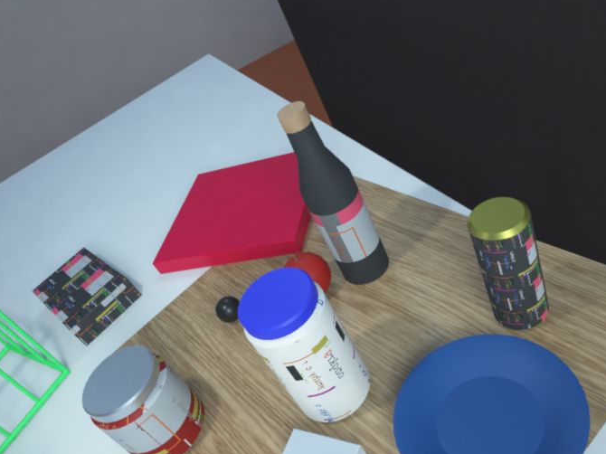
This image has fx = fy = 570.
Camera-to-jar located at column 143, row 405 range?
55.4 cm
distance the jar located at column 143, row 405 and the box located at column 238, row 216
35.7 cm
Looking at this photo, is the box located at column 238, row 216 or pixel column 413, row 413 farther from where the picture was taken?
the box located at column 238, row 216
